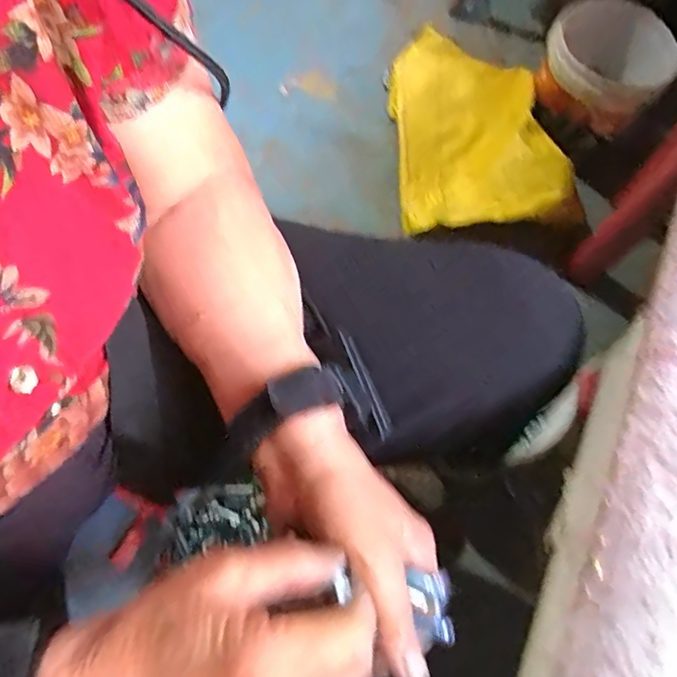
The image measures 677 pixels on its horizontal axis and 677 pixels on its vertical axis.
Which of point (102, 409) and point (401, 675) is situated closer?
point (401, 675)

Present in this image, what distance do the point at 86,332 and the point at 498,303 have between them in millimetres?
577

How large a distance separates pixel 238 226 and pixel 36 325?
12.1 centimetres

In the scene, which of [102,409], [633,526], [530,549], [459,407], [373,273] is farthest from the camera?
[373,273]

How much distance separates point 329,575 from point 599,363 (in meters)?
0.478

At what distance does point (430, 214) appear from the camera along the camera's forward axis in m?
0.832

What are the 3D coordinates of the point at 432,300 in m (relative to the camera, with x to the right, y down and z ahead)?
(0.153, -0.062, 0.835)

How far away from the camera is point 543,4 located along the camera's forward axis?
103.5 cm

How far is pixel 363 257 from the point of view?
949 mm

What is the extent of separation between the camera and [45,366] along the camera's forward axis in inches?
9.70

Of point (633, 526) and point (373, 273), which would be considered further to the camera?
point (373, 273)

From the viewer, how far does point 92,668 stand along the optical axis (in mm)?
190

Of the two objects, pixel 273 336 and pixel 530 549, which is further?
pixel 530 549

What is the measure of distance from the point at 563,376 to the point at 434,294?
25.4 centimetres

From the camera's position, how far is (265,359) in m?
0.277

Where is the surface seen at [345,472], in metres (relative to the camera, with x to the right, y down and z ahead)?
(0.003, 0.066, 0.253)

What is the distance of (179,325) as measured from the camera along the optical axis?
1.003ft

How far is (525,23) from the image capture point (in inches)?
40.16

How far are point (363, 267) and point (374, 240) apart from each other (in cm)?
5.5

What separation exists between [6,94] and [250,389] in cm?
16.5

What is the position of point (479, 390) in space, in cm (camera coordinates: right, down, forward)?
(21.3, 7.8, 77.2)

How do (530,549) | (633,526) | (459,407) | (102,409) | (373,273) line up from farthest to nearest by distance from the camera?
(373,273) → (459,407) → (530,549) → (102,409) → (633,526)

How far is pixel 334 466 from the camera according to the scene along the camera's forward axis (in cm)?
25.5
